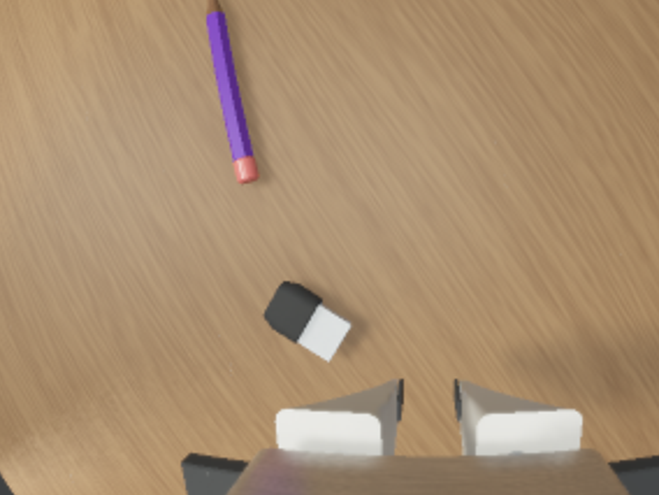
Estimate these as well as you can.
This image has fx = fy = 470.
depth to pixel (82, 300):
24.1 cm
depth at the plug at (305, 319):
20.1 cm
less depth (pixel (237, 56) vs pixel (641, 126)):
pixel (641, 126)
